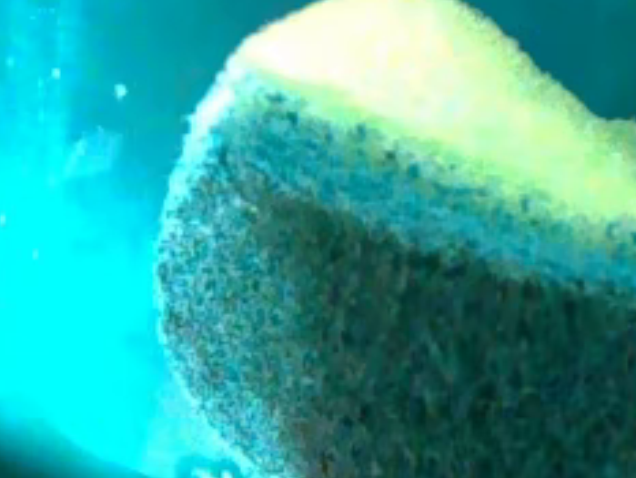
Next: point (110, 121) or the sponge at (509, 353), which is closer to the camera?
the sponge at (509, 353)
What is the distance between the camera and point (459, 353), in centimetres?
approx. 6.0 cm
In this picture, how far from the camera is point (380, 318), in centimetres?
approx. 6.2 cm
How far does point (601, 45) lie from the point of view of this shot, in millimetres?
approx. 160 mm
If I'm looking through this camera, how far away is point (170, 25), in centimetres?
approx. 19.7 cm
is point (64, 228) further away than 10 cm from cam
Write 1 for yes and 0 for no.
1
